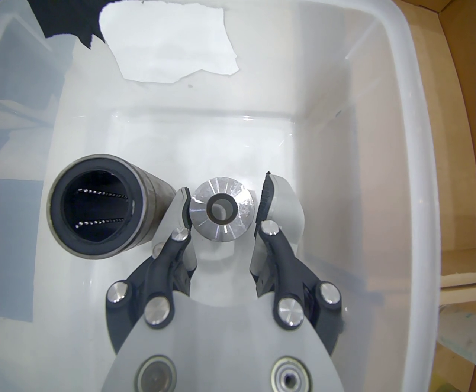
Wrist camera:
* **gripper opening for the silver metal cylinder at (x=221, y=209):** 0.038 m
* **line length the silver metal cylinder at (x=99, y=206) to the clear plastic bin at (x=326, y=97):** 0.161 m
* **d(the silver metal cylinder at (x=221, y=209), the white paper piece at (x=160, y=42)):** 0.102 m
